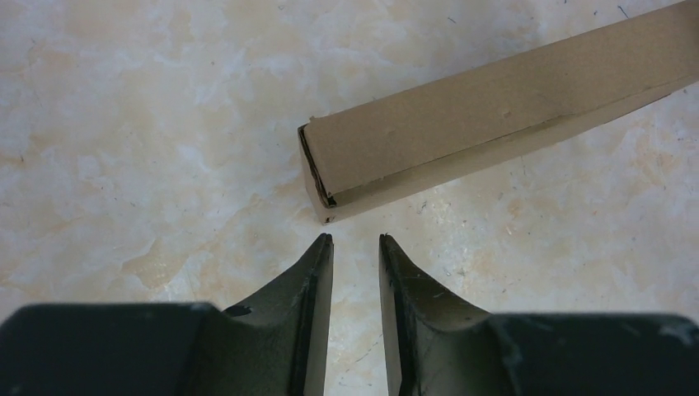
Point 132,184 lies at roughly 23.8 cm from the camera.
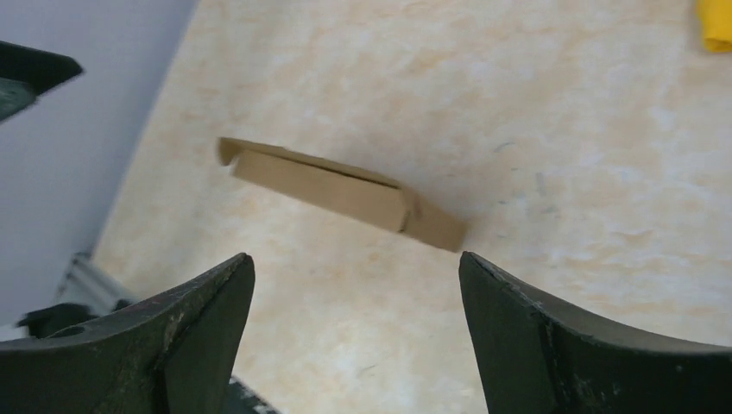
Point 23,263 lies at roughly 67.6 cm from the camera.
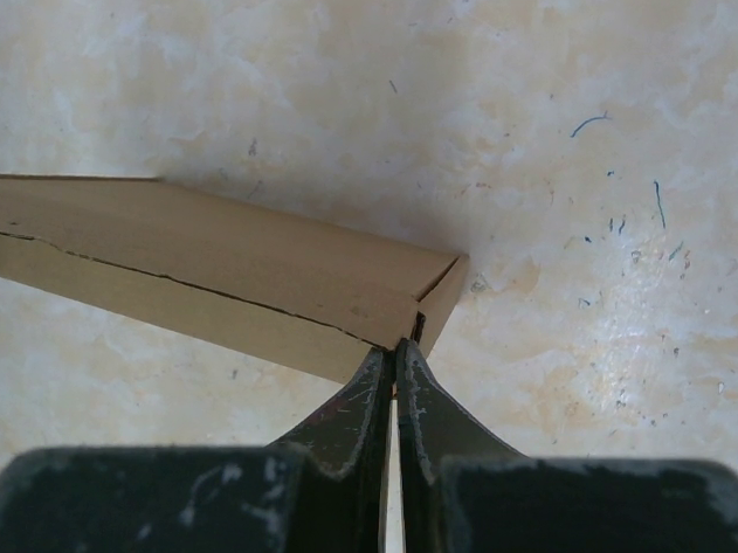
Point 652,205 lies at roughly 24.7 cm from the camera.
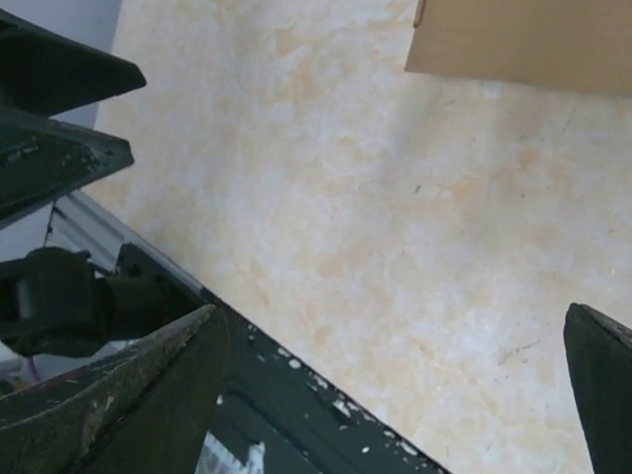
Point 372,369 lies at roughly 41.4 cm from the camera.
